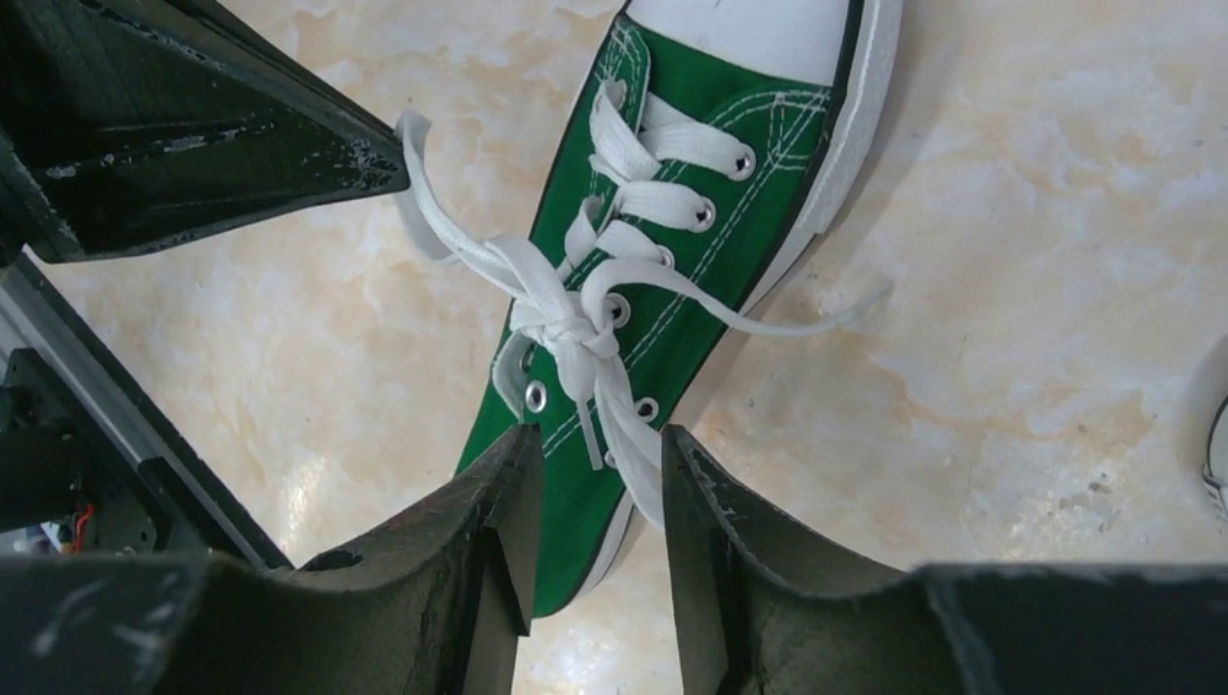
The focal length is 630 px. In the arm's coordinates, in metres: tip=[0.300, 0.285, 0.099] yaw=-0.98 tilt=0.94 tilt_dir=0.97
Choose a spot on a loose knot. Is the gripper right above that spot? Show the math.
Loose knot: at (574, 333)
Spot straight below the gripper: (636, 425)
Offset right in the image ≈ -0.011 m
Offset up in the image ≈ 0.024 m
Image right, in the arm's axes = (cos(yaw), sin(yaw)) = (cos(-0.98), sin(-0.98)) = (0.557, -0.830)
Image up, in the arm's axes = (-sin(yaw), cos(yaw)) = (0.830, 0.557)
Move = offset right × image right + offset up × image up = -0.011 × (0.557, -0.830) + 0.024 × (0.830, 0.557) = (0.014, 0.022) m
Goal = tip + move = (0.300, 0.285) + (0.014, 0.022) = (0.314, 0.307) m
Length of the move = √(0.014² + 0.022²) = 0.026 m
Lined up (within 0.02 m)? 0.026 ≥ 0.02, so no
